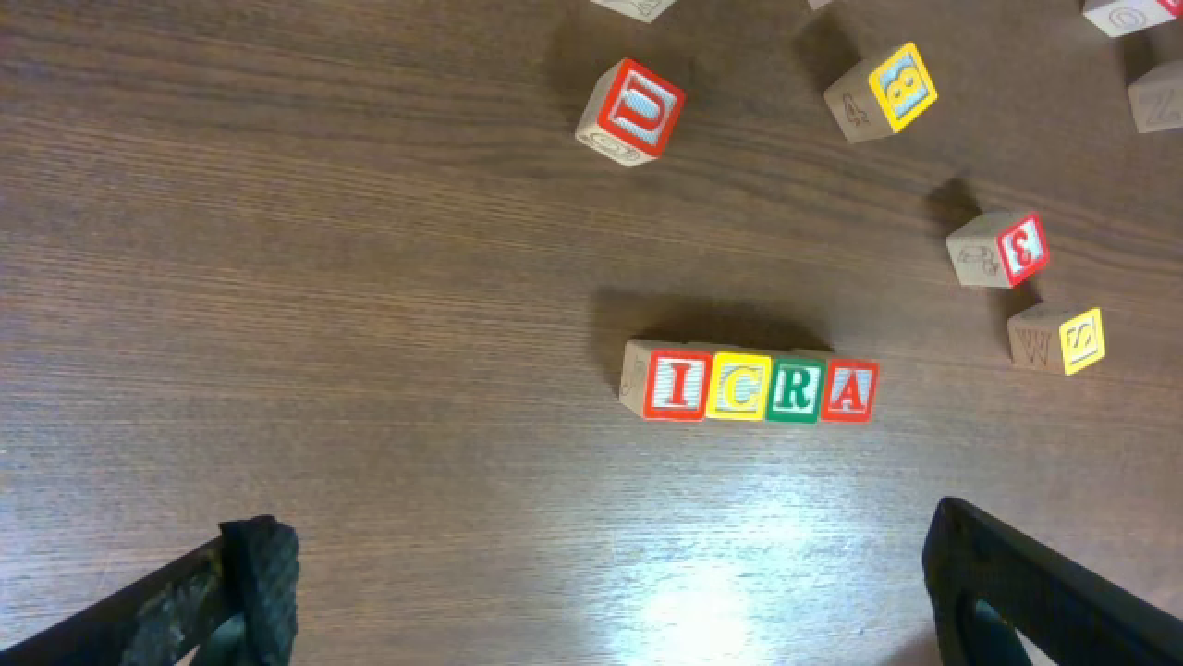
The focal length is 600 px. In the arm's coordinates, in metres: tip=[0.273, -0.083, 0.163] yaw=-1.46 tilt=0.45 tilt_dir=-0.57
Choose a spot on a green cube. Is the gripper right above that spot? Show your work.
Green cube: at (799, 372)
Going straight down, the gripper lands at: (471, 366)
Error right in the picture ~ 0.145 m
Error up in the picture ~ -0.004 m
Picture right, in the arm's axes = (cos(yaw), sin(yaw)) = (cos(-1.46), sin(-1.46)) = (0.111, -0.994)
Picture up, in the arm's axes = (-sin(yaw), cos(yaw)) = (0.994, 0.111)
Move = error right * picture right + error up * picture up = 0.145 * (0.111, -0.994) + (-0.004) * (0.994, 0.111) = (0.012, -0.145) m
New position = tip + move = (0.273, -0.083) + (0.012, -0.145) = (0.285, -0.228) m
Distance to move = sqrt(0.012**2 + (-0.145)**2) = 0.145 m
Lined up (within 0.02 m)? 0.145 >= 0.02, so no
